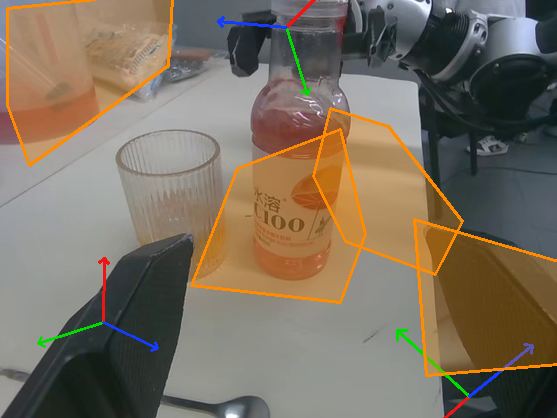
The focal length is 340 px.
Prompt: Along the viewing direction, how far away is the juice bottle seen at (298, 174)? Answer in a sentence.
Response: The camera is 20.5 cm from the juice bottle seen at (298, 174).

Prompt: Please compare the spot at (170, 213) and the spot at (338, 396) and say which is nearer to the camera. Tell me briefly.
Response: The spot at (338, 396) is the nearer one.

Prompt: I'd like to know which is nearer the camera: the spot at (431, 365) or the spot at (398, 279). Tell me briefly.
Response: That would be the spot at (431, 365).

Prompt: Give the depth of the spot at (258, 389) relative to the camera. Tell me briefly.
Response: It's roughly 19.1 cm from the lens.

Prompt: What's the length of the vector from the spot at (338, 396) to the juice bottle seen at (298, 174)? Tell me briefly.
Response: Close to 12.8 cm.

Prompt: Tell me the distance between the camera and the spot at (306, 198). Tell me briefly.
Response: Roughly 21.5 cm from the viewpoint.

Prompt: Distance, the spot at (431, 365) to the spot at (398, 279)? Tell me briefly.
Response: Best guess: 6.9 cm.

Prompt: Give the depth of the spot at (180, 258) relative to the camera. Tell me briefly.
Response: I'd say 9.0 cm.

